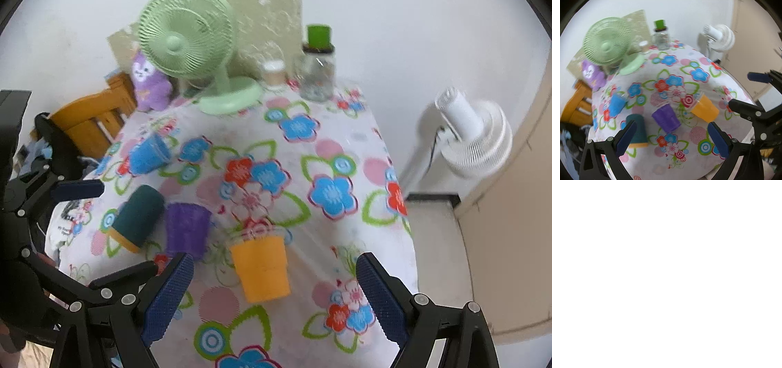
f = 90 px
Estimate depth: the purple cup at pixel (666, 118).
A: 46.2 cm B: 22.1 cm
B
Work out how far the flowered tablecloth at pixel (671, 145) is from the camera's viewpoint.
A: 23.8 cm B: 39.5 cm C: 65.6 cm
A
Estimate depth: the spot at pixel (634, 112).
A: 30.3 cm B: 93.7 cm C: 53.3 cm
A
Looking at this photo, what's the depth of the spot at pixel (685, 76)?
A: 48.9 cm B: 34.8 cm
B
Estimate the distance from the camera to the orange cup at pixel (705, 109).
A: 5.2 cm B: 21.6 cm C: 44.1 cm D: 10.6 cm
B
